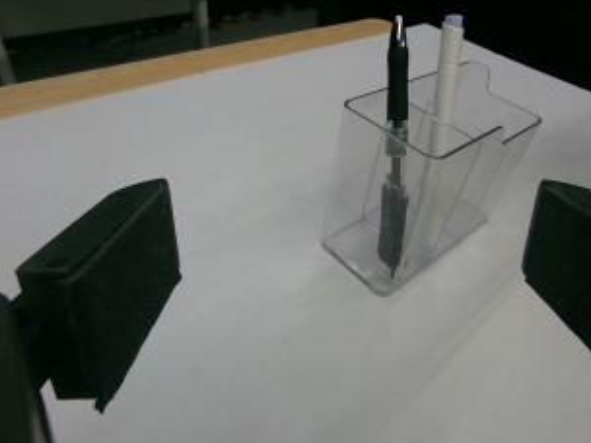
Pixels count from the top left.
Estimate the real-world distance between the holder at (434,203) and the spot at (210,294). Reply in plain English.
Straight line: 13.5 cm.
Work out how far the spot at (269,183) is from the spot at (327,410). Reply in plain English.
About 17.8 cm.
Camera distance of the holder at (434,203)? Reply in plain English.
Looks like 21.2 cm.
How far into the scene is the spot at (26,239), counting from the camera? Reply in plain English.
Approximately 26.9 cm.
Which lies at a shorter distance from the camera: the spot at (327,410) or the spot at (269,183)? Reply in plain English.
The nearer one is the spot at (327,410).
